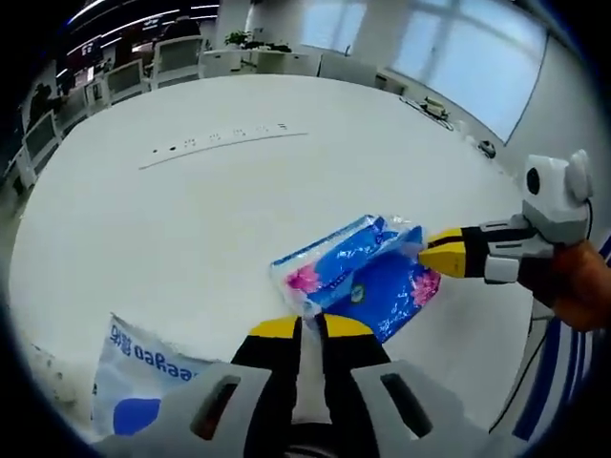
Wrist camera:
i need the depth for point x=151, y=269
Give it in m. Close to 0.135 m.
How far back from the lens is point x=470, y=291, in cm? 19.4 cm.
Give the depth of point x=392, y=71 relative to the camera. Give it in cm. 181.0 cm, roughly.
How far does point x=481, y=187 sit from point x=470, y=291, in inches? Close to 17.4 in.
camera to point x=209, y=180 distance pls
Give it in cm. I'd estimate 21.5 cm.
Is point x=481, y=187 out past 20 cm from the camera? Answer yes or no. yes
